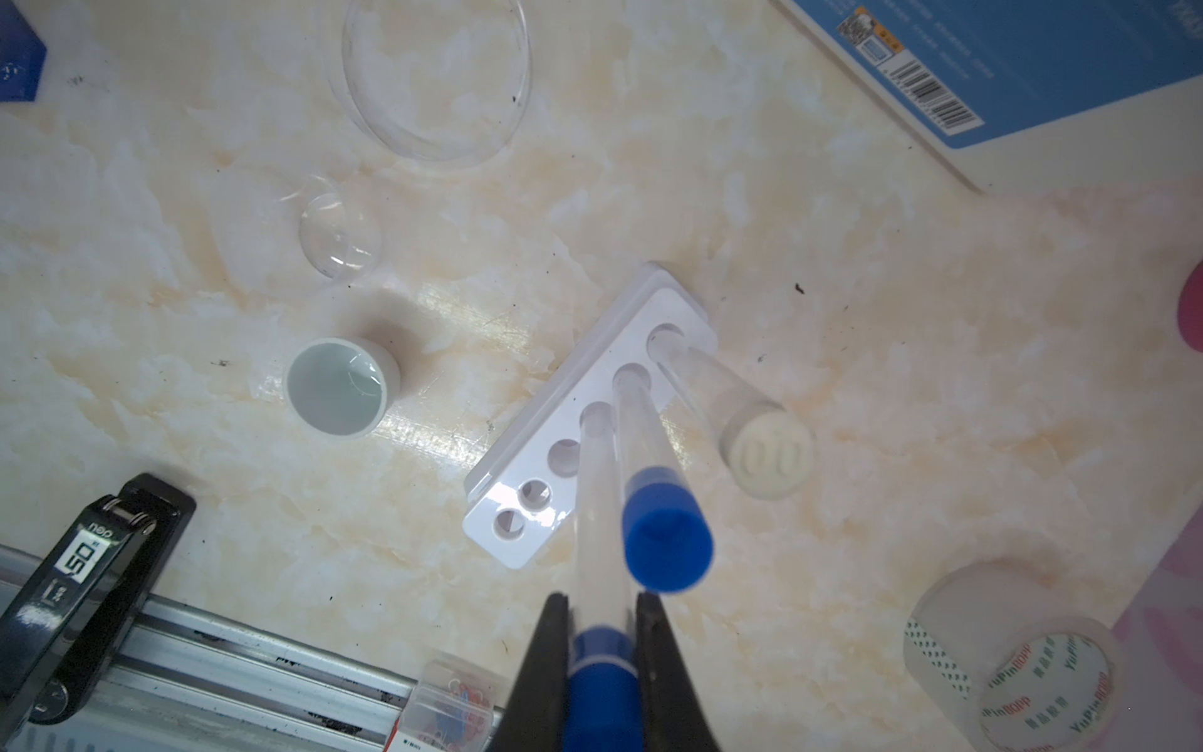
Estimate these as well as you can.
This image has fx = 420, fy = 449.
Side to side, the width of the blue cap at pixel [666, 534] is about 1.4 cm.
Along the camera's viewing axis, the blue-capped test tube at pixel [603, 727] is 6.4 cm out.
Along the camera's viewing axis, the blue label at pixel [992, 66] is 15.7 cm out.
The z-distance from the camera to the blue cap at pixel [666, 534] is 7.1 cm.
